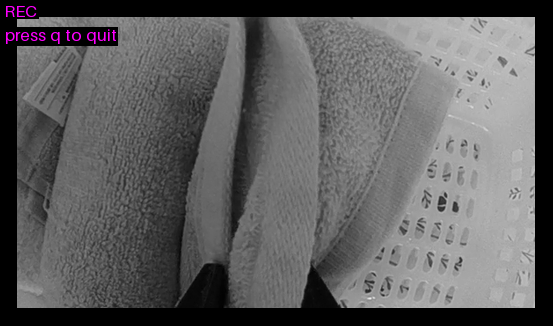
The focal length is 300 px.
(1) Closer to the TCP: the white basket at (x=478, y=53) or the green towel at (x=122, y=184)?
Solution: the green towel
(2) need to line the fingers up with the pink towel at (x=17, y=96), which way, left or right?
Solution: left
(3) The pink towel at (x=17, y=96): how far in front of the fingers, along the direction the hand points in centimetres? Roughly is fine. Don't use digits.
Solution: three centimetres
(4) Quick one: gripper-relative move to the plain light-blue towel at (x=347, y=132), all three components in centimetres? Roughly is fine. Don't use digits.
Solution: three centimetres to the right, four centimetres up, two centimetres forward
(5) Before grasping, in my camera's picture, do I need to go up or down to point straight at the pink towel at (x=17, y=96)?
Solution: up
